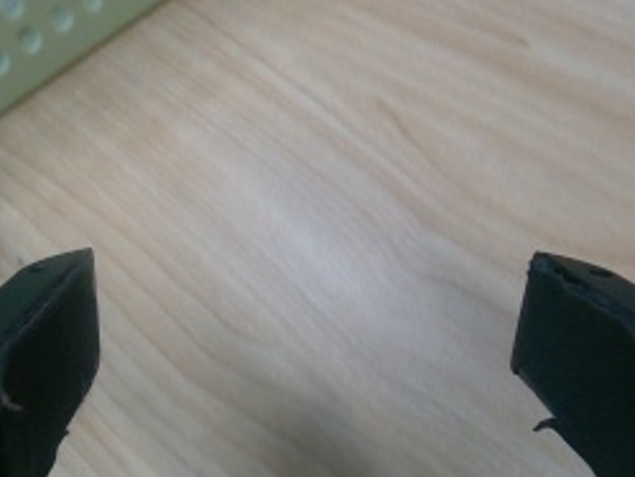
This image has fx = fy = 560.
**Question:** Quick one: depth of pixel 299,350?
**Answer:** 160mm

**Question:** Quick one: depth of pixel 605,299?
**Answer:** 84mm

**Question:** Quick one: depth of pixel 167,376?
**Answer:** 156mm

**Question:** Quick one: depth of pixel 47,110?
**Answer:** 210mm

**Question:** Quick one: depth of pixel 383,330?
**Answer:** 163mm

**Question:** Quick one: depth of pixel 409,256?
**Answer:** 176mm

